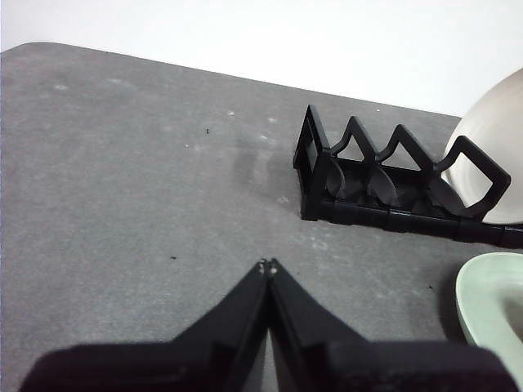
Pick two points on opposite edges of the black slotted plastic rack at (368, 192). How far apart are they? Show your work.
Actual size ~ 22.2 cm
Edge pixels: (294, 160), (506, 190)
Apparent size = sqrt((506 - 294)**2 + (190 - 160)**2) = 214 px
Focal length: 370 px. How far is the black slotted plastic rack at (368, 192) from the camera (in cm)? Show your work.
Distance = focal length * actual size / apparent size = 370 * 22.2 / 214 = 38.4 cm
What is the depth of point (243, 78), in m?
0.709
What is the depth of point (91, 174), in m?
0.359
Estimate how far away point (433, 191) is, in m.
0.435
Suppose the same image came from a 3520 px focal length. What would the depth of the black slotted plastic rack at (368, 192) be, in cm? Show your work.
Distance = focal length * actual size / apparent size = 3520 * 22.2 / 214 = 365.2 cm
